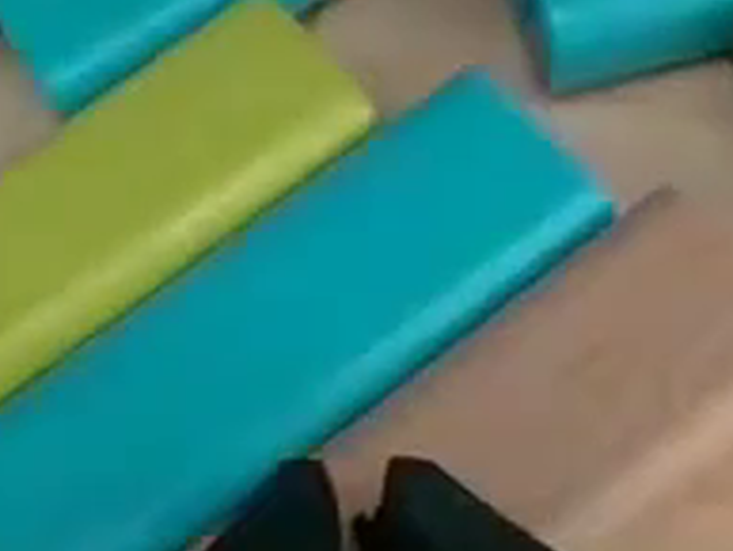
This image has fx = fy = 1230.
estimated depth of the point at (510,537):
3.5 inches
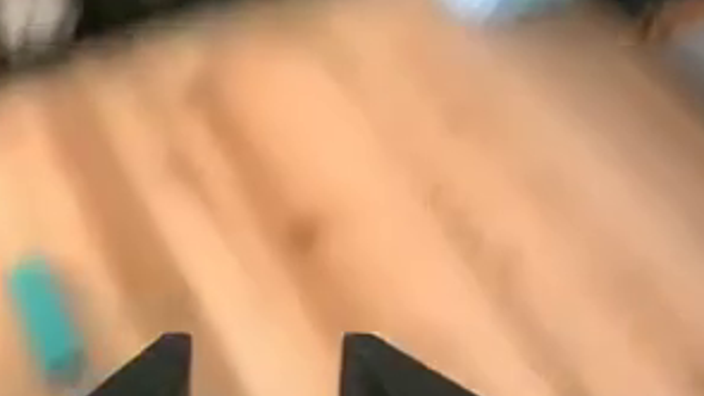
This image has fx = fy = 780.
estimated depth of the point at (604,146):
25.3 inches
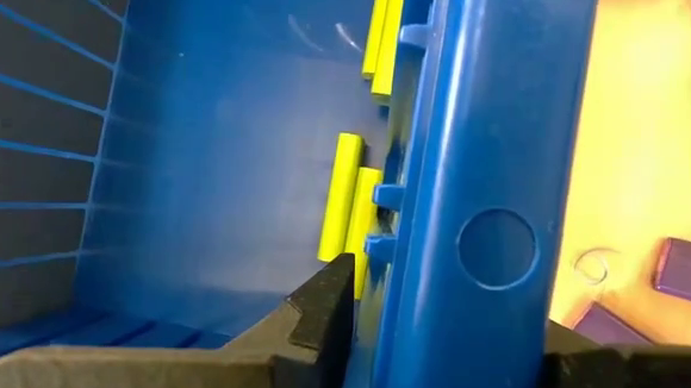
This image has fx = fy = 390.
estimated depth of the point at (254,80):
8.0 inches
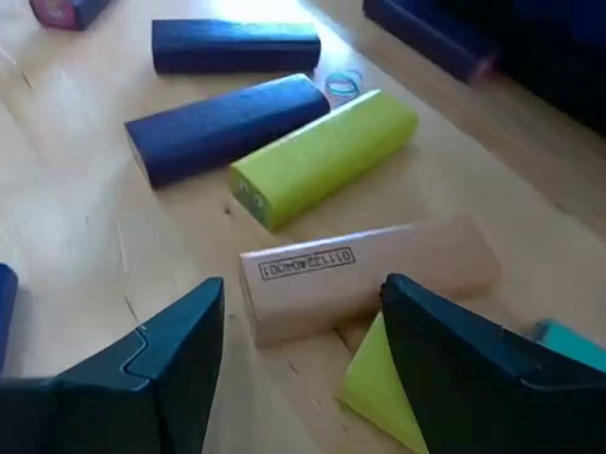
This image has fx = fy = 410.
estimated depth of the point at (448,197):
6.2 inches
